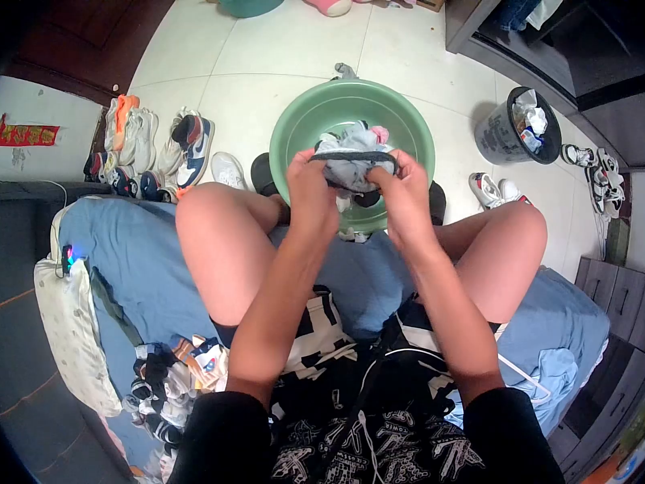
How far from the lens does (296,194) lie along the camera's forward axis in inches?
11.11

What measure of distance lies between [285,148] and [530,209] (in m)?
0.635

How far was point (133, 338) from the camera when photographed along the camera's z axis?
1.676 feet

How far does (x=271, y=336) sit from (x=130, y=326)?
537mm

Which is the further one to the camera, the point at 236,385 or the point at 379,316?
the point at 379,316

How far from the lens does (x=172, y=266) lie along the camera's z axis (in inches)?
17.50

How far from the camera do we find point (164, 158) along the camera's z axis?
0.808 meters

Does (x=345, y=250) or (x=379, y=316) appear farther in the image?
(x=345, y=250)

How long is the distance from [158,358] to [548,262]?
5.432ft

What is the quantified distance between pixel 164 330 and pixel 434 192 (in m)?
0.939

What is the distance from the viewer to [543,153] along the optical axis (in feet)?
1.873

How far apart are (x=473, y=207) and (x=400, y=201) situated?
2.551ft

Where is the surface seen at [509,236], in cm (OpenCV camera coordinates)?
(29.4, -1.2, 31.0)

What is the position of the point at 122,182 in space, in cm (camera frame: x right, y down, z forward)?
(-88.9, -26.8, 80.9)

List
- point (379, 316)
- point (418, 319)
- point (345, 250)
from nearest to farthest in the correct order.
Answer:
point (418, 319), point (379, 316), point (345, 250)

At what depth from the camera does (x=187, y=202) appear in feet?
1.071

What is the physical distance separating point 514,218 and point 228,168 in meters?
0.822

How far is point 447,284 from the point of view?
27.0 cm

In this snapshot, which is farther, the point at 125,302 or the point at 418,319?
the point at 125,302

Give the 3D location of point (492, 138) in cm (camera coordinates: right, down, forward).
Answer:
(61.1, -38.8, 69.0)

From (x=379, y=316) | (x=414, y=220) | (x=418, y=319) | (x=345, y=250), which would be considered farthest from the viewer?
(x=345, y=250)

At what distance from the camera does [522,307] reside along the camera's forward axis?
45.6 cm

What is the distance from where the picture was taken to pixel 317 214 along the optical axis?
27.6 centimetres
